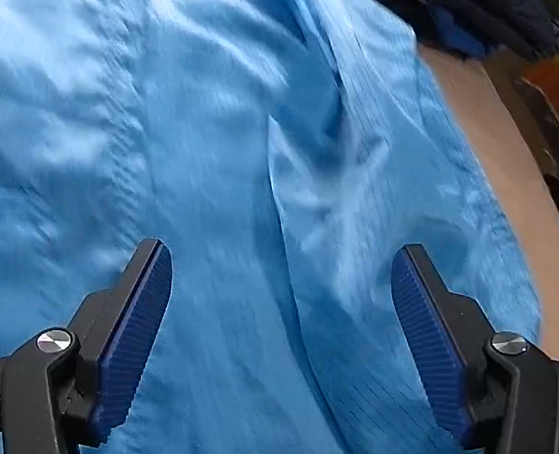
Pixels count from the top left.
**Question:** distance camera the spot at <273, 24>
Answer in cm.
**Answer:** 37.4 centimeters

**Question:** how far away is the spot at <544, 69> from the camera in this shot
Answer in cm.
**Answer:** 170.4 centimeters

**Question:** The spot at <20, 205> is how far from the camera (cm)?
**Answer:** 20.0 centimeters

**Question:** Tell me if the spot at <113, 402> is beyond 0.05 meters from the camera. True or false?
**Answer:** True

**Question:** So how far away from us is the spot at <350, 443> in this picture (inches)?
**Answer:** 9.8 inches

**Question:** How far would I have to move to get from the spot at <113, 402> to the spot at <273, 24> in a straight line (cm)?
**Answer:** 36.0 centimeters

